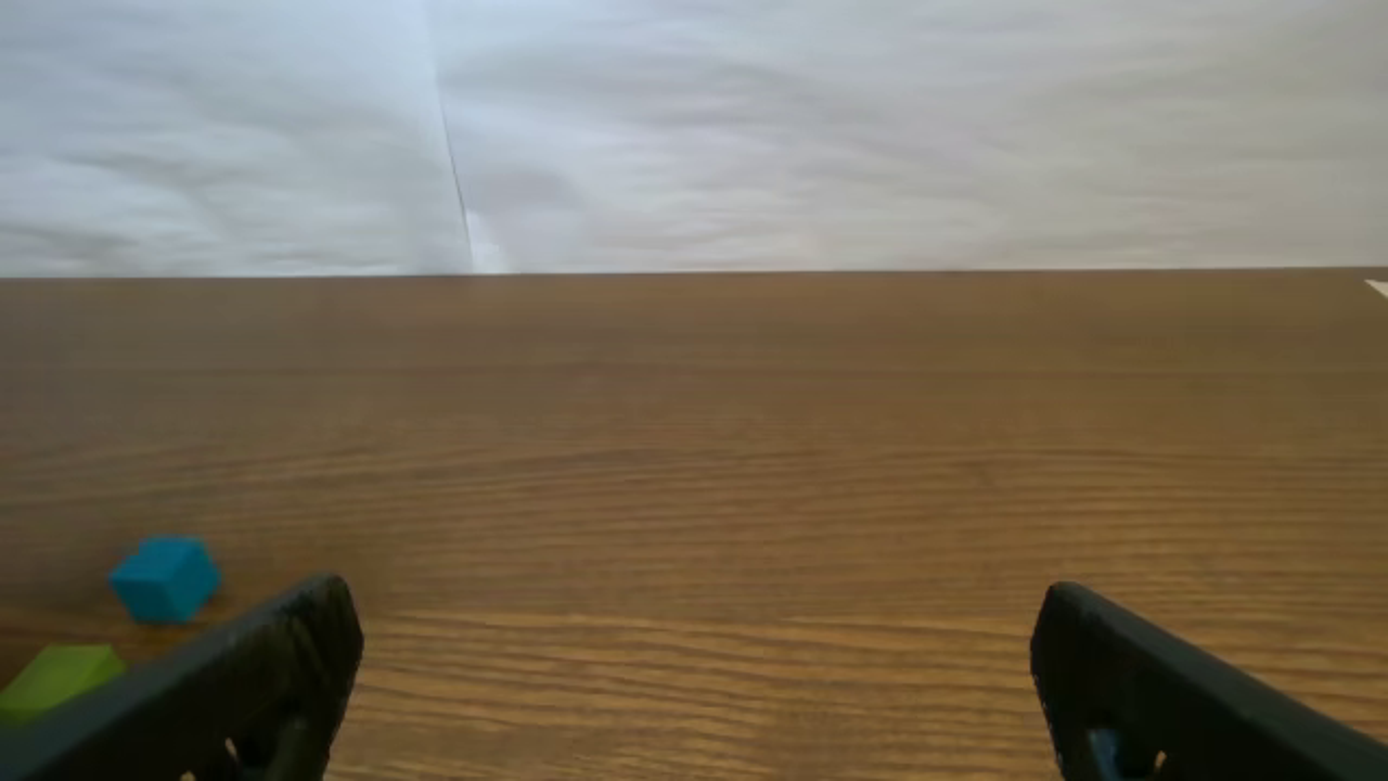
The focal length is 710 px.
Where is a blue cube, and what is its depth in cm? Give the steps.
Location: (165, 578)
Opposite edges: (137, 550), (195, 609)
Apparent size = sqrt((195 - 137)**2 + (609 - 550)**2) = 83 px
Real size ~ 3.7 cm
Depth = focal length * real size / apparent size = 710 * 3.7 / 83 = 31.7 cm
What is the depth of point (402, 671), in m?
0.292
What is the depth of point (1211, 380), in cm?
46.2
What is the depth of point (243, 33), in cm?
55.0
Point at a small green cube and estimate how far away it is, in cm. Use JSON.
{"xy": [70, 669], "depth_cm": 26.5}
